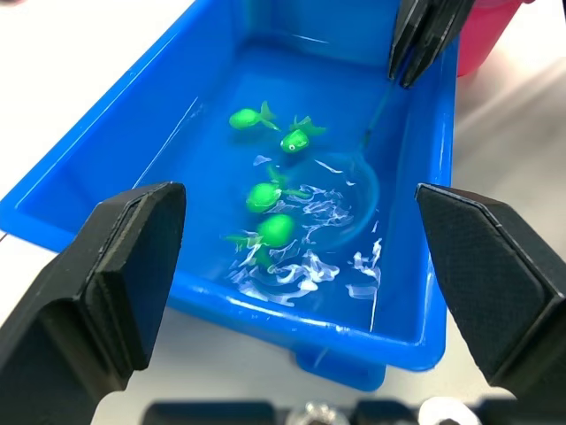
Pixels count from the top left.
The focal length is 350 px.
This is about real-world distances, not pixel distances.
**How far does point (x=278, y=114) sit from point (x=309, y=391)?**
7.6 inches

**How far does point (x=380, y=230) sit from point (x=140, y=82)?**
6.7 inches

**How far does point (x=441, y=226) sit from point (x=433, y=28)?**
5.8 inches

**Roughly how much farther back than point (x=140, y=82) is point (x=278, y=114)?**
2.6 inches

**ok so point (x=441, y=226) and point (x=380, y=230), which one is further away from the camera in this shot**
point (x=380, y=230)

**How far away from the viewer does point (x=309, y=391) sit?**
6.9 inches

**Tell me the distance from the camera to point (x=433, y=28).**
7.2 inches

